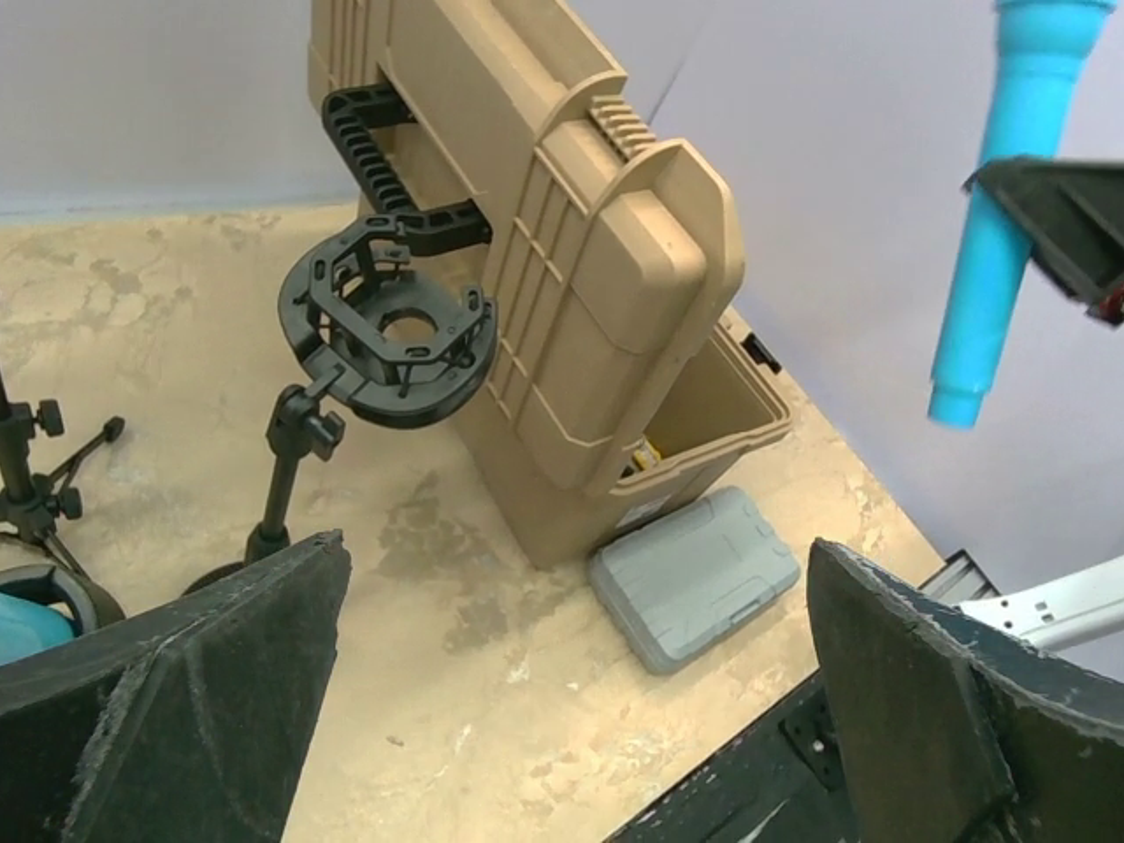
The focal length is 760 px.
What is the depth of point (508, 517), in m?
0.69
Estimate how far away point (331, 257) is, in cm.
35.5
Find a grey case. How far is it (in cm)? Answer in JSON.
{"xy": [687, 578], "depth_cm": 68.1}
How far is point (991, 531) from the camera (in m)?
0.89
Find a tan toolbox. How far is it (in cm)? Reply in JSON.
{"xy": [610, 262], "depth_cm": 36.9}
